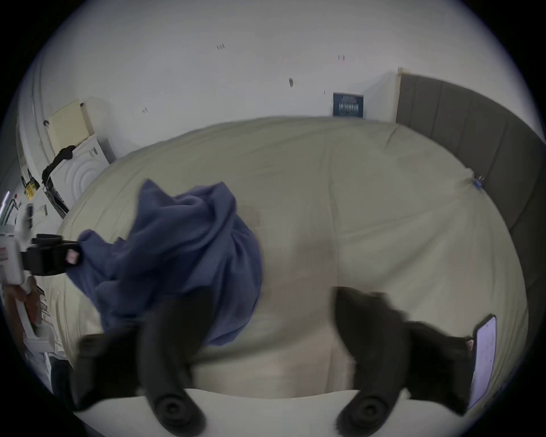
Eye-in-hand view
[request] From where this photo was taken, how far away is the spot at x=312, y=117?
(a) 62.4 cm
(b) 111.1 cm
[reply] (a) 62.4 cm
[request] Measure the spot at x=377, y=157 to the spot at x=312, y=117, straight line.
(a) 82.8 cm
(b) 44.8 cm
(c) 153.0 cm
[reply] (b) 44.8 cm
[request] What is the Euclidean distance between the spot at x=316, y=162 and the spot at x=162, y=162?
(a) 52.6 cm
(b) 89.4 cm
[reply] (a) 52.6 cm
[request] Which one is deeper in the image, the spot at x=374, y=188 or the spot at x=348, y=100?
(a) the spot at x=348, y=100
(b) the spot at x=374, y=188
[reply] (a) the spot at x=348, y=100
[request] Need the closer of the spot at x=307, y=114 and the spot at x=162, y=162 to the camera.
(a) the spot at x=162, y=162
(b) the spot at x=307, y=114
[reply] (a) the spot at x=162, y=162
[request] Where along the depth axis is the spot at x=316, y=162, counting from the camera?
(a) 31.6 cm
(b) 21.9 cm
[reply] (a) 31.6 cm
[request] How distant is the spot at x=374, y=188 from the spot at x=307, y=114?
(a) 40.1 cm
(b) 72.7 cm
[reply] (b) 72.7 cm
